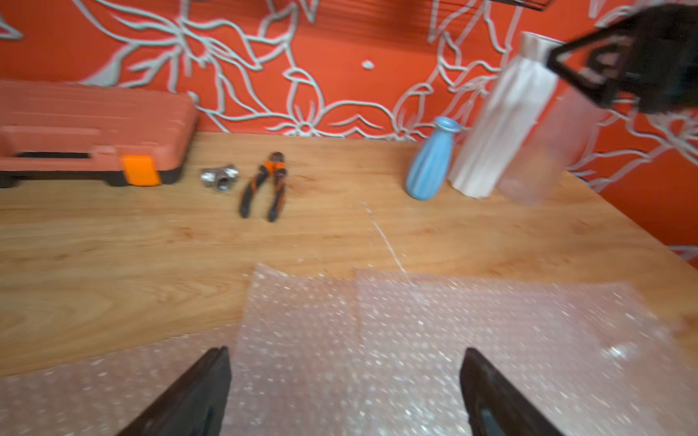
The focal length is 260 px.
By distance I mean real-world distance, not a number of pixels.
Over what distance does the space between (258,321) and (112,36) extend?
445 millimetres

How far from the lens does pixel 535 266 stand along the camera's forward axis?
394 millimetres

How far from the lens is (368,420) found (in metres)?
0.224

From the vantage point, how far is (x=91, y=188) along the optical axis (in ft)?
1.118

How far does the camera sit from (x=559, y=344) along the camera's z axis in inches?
12.14

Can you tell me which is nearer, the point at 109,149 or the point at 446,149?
the point at 109,149

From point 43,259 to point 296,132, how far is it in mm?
401

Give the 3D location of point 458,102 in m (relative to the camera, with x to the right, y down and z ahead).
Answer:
(0.252, -0.250, 0.602)

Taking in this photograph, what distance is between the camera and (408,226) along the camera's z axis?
407mm

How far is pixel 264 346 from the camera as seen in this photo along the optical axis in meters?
0.248

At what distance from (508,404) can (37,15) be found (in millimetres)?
614

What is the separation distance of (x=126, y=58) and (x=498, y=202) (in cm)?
66.8

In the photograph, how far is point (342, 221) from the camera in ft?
1.272

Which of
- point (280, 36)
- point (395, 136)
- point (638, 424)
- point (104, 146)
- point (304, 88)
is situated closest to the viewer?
point (638, 424)

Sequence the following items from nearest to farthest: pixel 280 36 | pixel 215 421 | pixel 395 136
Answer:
pixel 215 421
pixel 280 36
pixel 395 136

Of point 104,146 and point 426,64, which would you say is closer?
point 104,146

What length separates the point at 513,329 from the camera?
0.311m

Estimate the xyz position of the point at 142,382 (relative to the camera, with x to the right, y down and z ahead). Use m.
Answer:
(-0.169, 0.125, 0.214)

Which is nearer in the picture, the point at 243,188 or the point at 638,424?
the point at 638,424

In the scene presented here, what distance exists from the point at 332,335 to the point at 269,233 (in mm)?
150

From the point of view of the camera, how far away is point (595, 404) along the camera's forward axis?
0.879 feet

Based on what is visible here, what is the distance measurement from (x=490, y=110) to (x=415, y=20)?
8.36 inches

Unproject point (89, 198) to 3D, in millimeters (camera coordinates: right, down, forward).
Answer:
(-331, -23, 329)
